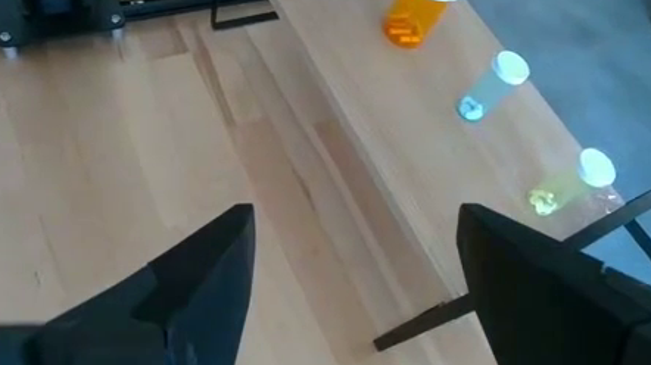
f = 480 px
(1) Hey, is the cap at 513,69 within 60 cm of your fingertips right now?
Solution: yes
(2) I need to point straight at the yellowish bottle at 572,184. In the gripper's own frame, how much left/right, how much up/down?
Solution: right by 17.9 cm; down by 8.8 cm
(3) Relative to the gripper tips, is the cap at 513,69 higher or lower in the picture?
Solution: higher
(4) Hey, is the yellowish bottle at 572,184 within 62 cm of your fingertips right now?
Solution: yes
